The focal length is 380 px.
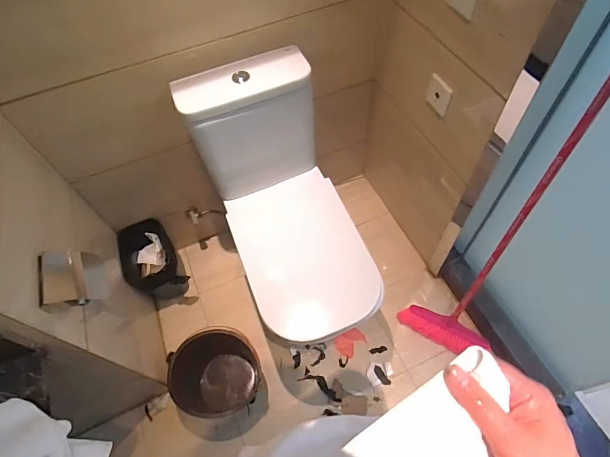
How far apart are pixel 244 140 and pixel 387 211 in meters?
0.763

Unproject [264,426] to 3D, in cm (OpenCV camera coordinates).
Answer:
(-13.3, 66.0, 127.0)

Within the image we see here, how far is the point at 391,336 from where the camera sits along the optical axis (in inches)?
52.96

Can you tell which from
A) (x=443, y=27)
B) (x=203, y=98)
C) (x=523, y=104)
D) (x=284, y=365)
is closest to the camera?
(x=523, y=104)

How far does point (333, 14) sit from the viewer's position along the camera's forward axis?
3.887 ft

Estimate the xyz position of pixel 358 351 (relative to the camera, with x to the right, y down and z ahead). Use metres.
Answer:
(0.190, 0.433, 1.333)

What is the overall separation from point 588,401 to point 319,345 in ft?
2.776

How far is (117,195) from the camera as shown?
1.294 metres

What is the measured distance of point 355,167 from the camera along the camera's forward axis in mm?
1654

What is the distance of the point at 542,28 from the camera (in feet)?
2.095

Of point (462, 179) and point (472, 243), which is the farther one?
point (472, 243)

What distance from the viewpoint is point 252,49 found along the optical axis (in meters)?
1.242

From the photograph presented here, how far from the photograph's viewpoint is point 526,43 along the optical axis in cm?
68.0

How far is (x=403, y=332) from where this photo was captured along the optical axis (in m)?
1.340

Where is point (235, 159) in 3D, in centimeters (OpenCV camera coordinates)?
(-20.5, -20.6, 111.6)

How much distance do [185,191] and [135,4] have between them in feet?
1.995

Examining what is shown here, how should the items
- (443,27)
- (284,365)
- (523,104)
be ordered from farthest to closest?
(284,365) → (443,27) → (523,104)

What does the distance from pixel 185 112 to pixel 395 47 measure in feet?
1.947

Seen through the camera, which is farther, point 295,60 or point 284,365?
point 284,365

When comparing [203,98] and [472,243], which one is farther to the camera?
[472,243]

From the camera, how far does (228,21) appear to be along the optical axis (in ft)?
3.838

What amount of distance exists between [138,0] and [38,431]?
1.053 m

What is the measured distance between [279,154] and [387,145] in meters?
0.442
